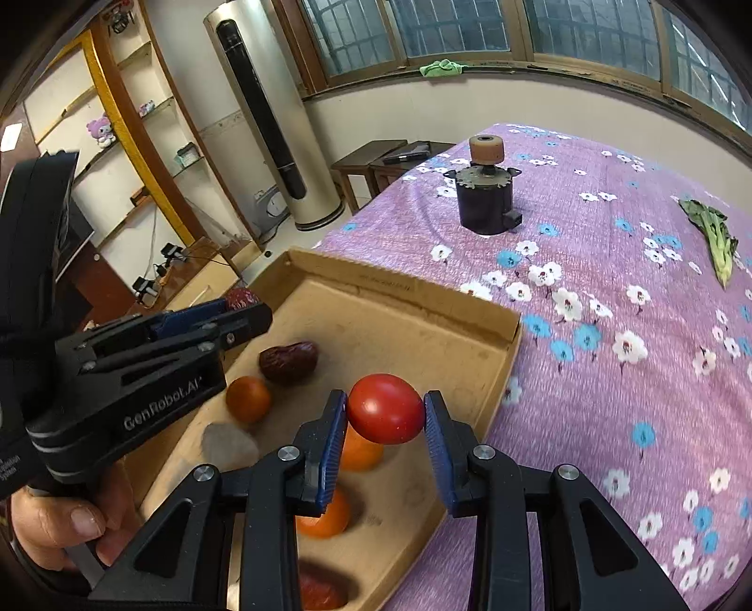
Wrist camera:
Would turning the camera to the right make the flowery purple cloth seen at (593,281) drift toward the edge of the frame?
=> No
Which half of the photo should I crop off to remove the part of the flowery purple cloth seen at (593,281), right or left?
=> Right
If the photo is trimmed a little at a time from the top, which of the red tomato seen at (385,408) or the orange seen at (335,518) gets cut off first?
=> The red tomato
